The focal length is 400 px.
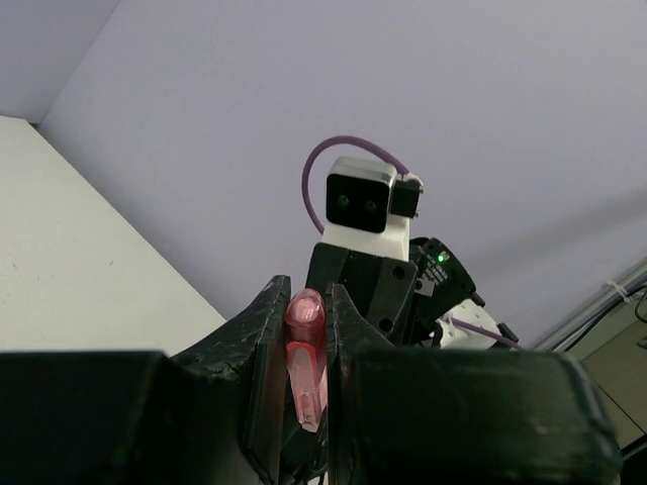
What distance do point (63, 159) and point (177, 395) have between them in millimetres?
896

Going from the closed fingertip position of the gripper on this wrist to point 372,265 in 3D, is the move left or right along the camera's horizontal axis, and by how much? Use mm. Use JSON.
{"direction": "right", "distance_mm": 36}

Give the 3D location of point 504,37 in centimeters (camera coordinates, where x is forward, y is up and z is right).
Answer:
(63.0, 33.4, 29.1)

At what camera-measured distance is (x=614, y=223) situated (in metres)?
0.646

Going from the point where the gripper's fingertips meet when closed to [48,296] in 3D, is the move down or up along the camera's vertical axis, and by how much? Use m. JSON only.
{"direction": "down", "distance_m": 0.049}

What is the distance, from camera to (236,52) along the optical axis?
0.719m

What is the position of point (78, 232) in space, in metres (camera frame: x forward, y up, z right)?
(0.643, 0.022, -0.400)

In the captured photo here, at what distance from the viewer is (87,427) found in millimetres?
30

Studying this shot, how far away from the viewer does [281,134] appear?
731 mm

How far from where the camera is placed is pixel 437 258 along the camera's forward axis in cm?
31.7

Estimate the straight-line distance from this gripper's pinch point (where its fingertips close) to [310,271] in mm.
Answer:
90

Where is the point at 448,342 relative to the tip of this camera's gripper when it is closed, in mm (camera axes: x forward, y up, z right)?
(272, -85, 139)

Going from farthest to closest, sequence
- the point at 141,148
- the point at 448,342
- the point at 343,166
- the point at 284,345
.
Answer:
1. the point at 141,148
2. the point at 448,342
3. the point at 343,166
4. the point at 284,345

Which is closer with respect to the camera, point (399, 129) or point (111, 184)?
point (399, 129)

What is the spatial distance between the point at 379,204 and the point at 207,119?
602 millimetres

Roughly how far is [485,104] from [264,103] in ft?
1.263

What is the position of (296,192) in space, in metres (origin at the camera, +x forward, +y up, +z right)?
(0.745, 0.101, -0.050)

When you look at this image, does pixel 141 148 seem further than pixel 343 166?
Yes

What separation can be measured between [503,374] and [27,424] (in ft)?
0.126

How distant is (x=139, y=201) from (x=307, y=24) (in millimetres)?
471

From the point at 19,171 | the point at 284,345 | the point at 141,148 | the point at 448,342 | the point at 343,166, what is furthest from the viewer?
the point at 141,148

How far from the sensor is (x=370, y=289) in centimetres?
24.0

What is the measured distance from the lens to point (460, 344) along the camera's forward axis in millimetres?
441

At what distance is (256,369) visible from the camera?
0.074m

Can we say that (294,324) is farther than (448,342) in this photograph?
No

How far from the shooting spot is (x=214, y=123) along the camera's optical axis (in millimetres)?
750

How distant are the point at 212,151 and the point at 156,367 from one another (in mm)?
773
